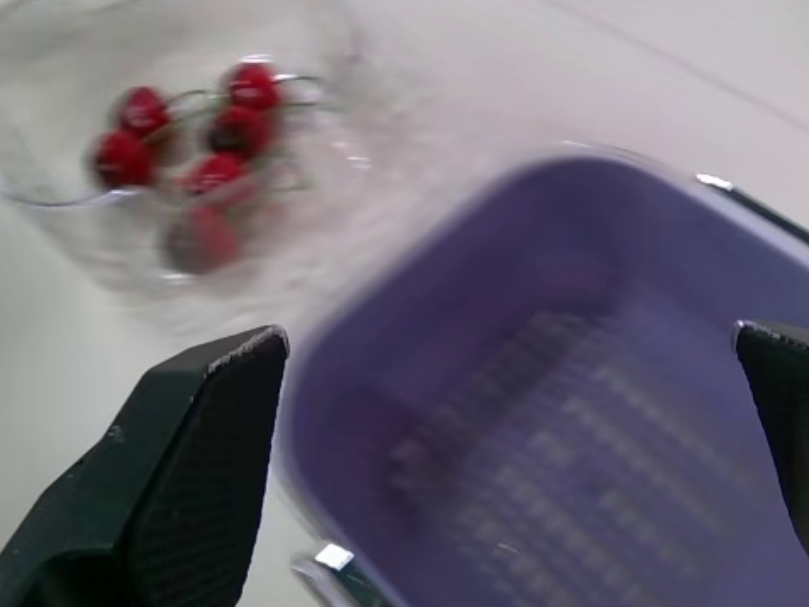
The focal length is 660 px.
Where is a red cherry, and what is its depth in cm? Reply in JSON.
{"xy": [251, 87], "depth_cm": 33.8}
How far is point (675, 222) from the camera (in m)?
0.203
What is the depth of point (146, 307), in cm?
28.6
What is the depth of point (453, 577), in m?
0.215
